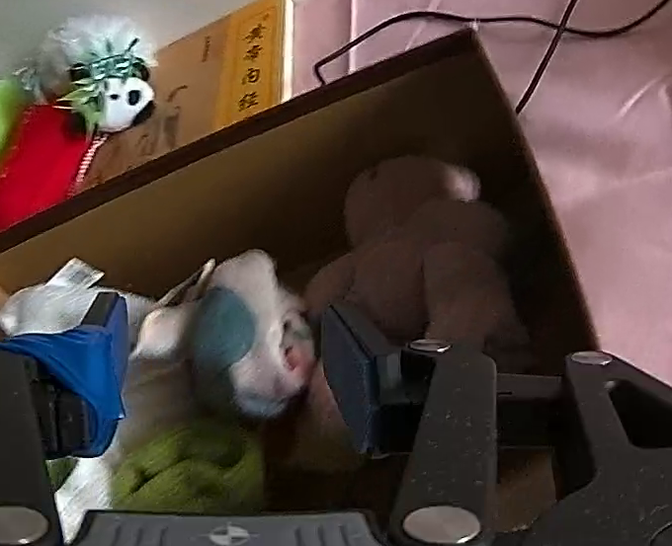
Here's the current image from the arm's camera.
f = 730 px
Of point (249,324) and point (669,181), which sits deeper in the scene? point (669,181)
Of point (397,202) and point (256,302), which sits deeper in the scene? point (397,202)
Of point (508,3) and point (123,479), which sits deeper in the scene? point (508,3)
Point (508,3) and point (669,181): distance? 7.8 inches
Report the depth value at point (252,493). 11.7 inches
Taking depth into account, what's the distance between point (252,493) and point (249,324)? 2.9 inches
Kindly provide the distance between point (397,202) and point (256,302). 3.4 inches
